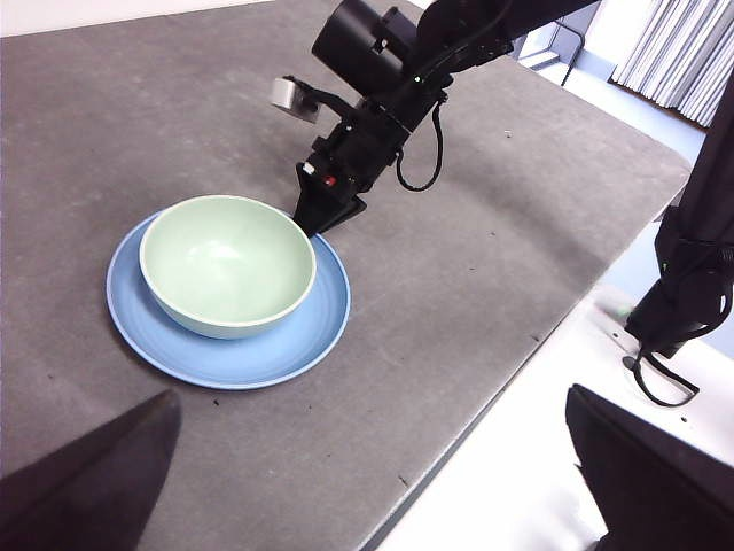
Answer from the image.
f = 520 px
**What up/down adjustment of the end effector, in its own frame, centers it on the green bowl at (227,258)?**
The up/down offset of the green bowl at (227,258) from the tool axis, in the end effector's frame, is 3.5 inches down.

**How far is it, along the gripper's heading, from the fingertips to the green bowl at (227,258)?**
The green bowl at (227,258): 14.4 inches.

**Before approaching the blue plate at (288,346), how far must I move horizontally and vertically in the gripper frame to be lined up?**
Move the gripper 3.1 inches left and 5.8 inches down.

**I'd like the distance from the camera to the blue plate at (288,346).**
I'd say 18.0 inches.

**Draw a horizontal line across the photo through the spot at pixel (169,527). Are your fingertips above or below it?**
The fingertips appear above the spot at pixel (169,527) in the photo.

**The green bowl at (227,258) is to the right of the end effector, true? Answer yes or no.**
No

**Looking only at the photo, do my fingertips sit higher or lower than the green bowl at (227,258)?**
In the photo, the fingertips appear lower than the green bowl at (227,258).

